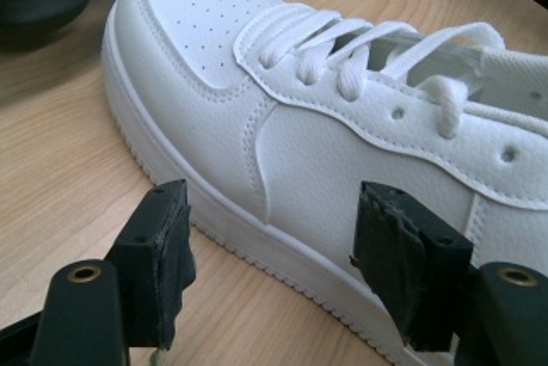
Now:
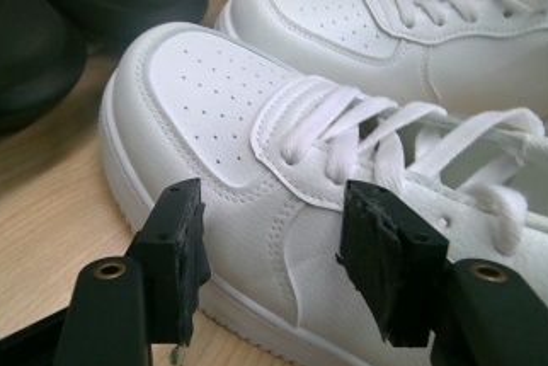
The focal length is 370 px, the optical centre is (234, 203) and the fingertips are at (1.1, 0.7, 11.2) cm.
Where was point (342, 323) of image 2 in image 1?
[307, 217]
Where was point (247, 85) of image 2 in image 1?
[236, 6]
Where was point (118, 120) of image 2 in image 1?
[118, 33]
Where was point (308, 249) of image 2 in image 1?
[278, 145]
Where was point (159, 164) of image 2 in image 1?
[151, 69]
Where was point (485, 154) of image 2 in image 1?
[452, 69]
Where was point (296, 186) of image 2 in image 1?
[270, 86]
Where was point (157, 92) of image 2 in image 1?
[154, 8]
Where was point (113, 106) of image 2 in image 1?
[114, 21]
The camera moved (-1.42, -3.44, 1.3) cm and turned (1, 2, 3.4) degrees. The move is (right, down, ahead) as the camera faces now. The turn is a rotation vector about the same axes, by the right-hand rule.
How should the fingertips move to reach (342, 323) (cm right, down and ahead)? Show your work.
In image 1: (307, 217)
Lens distortion: small
Corrected for the turn = (307, 217) rotated by (-1, -2, -3.4) degrees = (295, 219)
Shift in y = 219 − 323 = -104 px
Pixels from centre = 219 − 203 = 16 px
Depth = (focal length × move down − pixels from centre × move ahead) / shift = (370 × (-3.44) − 16 × 1.3) / (-104) = (-1272.8 − 20.8) / (-104) = -1293.6 / (-104) = 12.4 cm
Right of the camera = (x − centre x) × depth / focal length = (342 − 234) × 12.4 / 370 = 3.6 cm
Down from the camera = (y − centre y) × depth / focal length = (323 − 203) × 12.4 / 370 = 4.0 cm
Offset = (right, down, depth) − fingertips = (3.6, 4.0, 12.4) − (1.1, 0.7, 11.2) = (2.5, 3.3, 1.2) cm
Is that point where the fingertips would close? no
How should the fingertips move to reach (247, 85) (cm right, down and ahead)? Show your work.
In image 1: (236, 6)
Lens distortion: small
Corrected for the turn = (236, 6) rotated by (-1, -2, -3.4) degrees = (212, 15)
Shift in y = 15 − 85 = -70 px
Pixels from centre = 15 − 203 = -188 px
Depth = (focal length × move down − pixels from centre × move ahead) / shift = (370 × (-3.44) − (-188) × 1.3) / (-70) = (-1272.8 − (-244.4)) / (-70) = -1028.4 / (-70) = 14.7 cm
Right of the camera = (x − centre x) × depth / focal length = (247 − 234) × 14.7 / 370 = 0.5 cm
Down from the camera = (y − centre y) × depth / focal length = (85 − 203) × 14.7 / 370 = -4.7 cm
Offset = (right, down, depth) − fingertips = (0.5, -4.7, 14.7) − (1.1, 0.7, 11.2) = (-0.6, -5.4, 3.5) cm
Is that point where the fingertips would close? no
